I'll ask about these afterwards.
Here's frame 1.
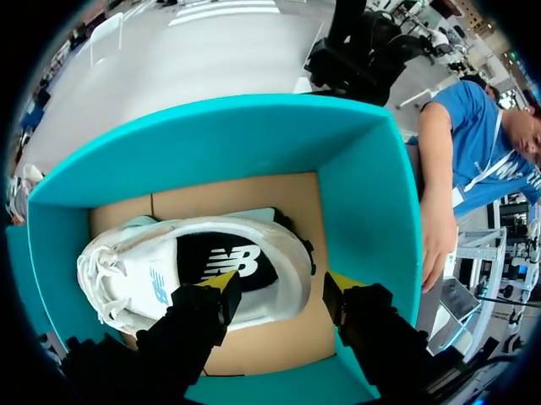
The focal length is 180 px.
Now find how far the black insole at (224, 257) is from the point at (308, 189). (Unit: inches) About 4.9 in.
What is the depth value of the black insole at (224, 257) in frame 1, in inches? About 5.9 in.
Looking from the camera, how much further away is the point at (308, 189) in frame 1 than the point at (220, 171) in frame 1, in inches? About 2.1 in.
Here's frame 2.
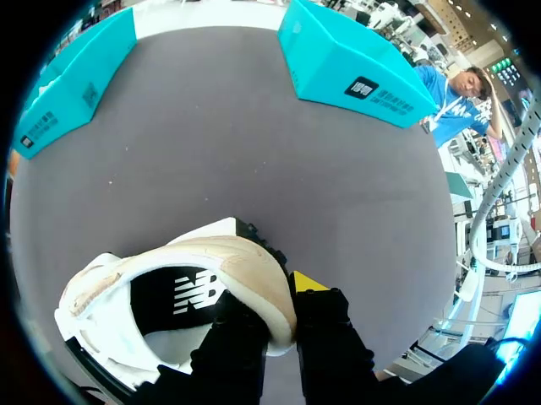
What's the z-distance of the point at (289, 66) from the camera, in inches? About 11.3 in.
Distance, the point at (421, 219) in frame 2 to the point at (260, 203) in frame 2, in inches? About 15.9 in.
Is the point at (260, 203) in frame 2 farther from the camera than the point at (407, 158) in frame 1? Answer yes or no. Yes.
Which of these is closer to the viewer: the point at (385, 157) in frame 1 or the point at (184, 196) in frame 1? The point at (385, 157) in frame 1.
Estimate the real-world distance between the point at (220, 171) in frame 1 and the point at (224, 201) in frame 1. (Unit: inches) About 1.7 in.
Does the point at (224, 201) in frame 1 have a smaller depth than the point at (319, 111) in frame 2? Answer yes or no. Yes.
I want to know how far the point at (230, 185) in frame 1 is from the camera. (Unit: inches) About 7.8 in.
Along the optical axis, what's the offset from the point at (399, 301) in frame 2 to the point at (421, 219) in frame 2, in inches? About 2.6 in.
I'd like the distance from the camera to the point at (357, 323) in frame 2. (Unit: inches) About 9.7 in.
